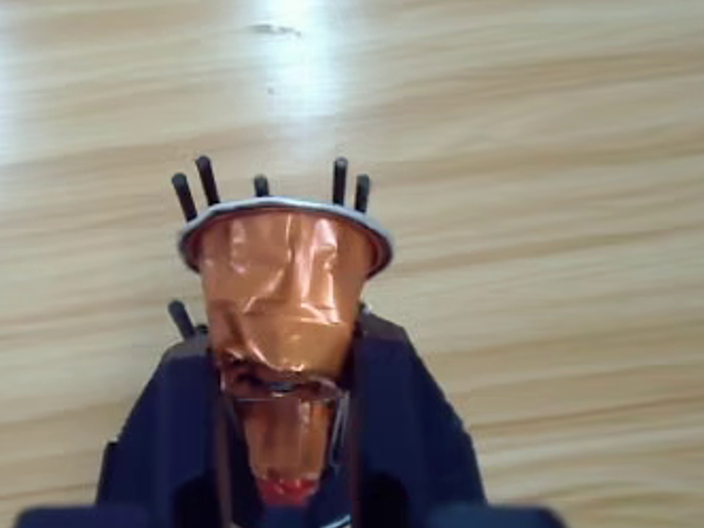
**Question:** The spot at (x=533, y=346) is how far from the camera?
A: 0.360 m B: 0.170 m
**Answer:** A

**Question:** How much distance separates the camera from the orange capsule located at (x=285, y=276)?
A: 0.106 m B: 0.170 m C: 0.042 m D: 0.066 m
**Answer:** A

**Question:** Give me the range from the camera to the spot at (x=524, y=435).
A: 0.604 m B: 0.336 m C: 1.088 m D: 0.187 m
**Answer:** B

**Question:** which is nearer, the spot at (x=416, y=26) or the spot at (x=635, y=463)
A: the spot at (x=635, y=463) B: the spot at (x=416, y=26)
**Answer:** A

**Question:** For this image, determine the depth of the spot at (x=423, y=227).
A: 0.648 m B: 0.389 m C: 1.793 m D: 1.078 m
**Answer:** B

**Question:** Tell me which of the spot at (x=111, y=291) and the spot at (x=217, y=257) is more distant from the lens.
A: the spot at (x=111, y=291) B: the spot at (x=217, y=257)
**Answer:** A

